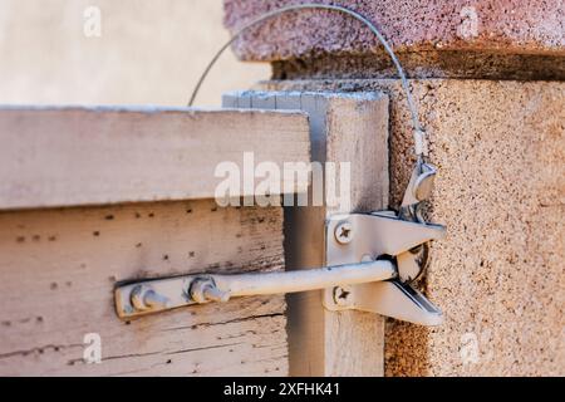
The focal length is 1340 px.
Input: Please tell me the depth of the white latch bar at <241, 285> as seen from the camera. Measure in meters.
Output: 0.651 metres
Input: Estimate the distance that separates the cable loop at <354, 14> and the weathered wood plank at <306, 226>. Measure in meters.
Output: 0.120 metres
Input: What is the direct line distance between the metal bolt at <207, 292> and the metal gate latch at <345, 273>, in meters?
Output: 0.072 metres
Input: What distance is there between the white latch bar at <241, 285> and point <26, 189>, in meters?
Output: 0.121 metres
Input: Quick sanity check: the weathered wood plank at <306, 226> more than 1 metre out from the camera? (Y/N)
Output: N
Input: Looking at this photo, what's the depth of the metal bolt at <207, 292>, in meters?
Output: 0.647 metres
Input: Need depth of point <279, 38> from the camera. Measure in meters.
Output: 0.786 metres
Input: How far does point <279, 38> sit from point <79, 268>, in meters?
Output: 0.224 metres
